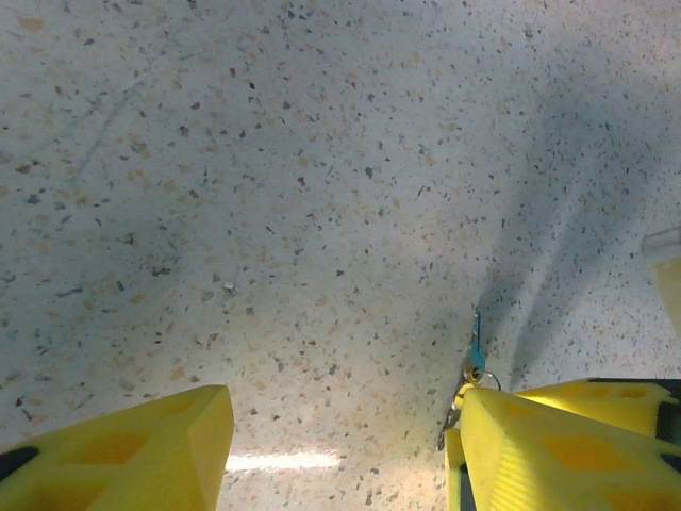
In camera coordinates, point (x=258, y=344) has a depth of 139 millimetres.
The z-distance from the camera to point (x=77, y=40) is 116 millimetres.
The segment joining point (x=63, y=48) and point (x=296, y=241) has a length of 87 millimetres.
The actual distance between point (x=77, y=40) and point (x=537, y=447) is close to 149 millimetres.
